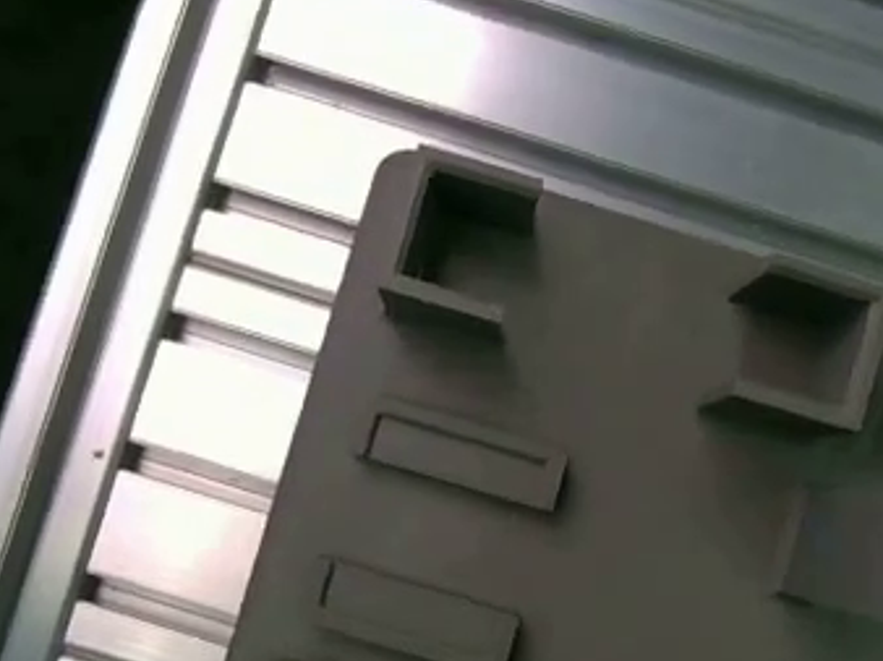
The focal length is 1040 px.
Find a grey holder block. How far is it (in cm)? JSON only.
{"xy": [816, 325], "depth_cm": 28.8}
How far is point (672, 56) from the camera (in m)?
0.305
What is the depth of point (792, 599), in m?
0.293
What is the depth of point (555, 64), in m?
0.303
